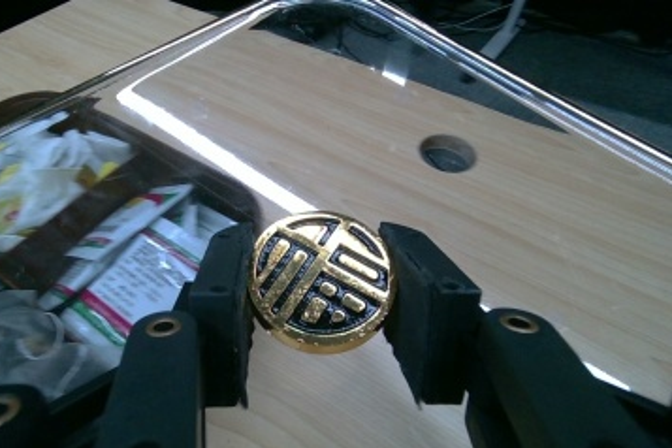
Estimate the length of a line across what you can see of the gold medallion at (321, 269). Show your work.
True size ≈ 3.1 cm
Edges: (321, 211), (321, 352)
Size in pixels = 352 - 211 = 141 px
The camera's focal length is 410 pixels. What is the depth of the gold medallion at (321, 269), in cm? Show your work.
Distance = focal length × true size / size in pixels = 410 × 3.1 / 141 = 9.0 cm
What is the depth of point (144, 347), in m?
0.061
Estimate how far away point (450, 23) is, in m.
1.738
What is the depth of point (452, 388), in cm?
7.5
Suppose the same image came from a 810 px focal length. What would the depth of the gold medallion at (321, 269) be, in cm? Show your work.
Distance = focal length × true size / size in pixels = 810 × 3.1 / 141 = 17.8 cm
